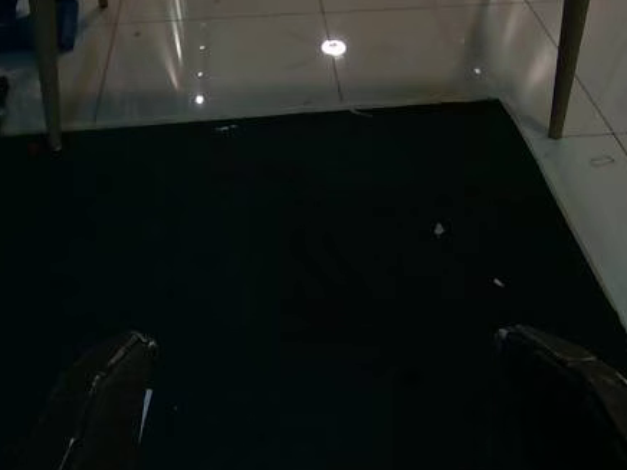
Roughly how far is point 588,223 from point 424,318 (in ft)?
1.277

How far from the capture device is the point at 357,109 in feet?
4.339

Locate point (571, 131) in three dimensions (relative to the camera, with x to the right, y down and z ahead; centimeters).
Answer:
(54.2, -21.5, 128.6)

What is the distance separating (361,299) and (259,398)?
24.0cm

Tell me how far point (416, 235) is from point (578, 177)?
36.9cm

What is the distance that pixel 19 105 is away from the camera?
133.4 centimetres

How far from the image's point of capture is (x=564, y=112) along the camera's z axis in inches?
48.55

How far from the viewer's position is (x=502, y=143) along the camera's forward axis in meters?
1.250

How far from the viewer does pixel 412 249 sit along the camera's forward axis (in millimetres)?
1055

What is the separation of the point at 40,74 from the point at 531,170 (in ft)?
3.162

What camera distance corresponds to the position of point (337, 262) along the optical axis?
3.395ft

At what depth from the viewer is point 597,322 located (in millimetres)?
961

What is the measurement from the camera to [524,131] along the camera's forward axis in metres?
1.281

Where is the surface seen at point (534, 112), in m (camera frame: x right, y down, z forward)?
(0.478, -0.262, 1.325)

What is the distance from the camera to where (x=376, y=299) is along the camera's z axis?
983 mm

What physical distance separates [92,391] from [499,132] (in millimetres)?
1283

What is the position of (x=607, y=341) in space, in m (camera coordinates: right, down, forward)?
(0.462, 0.168, 0.941)
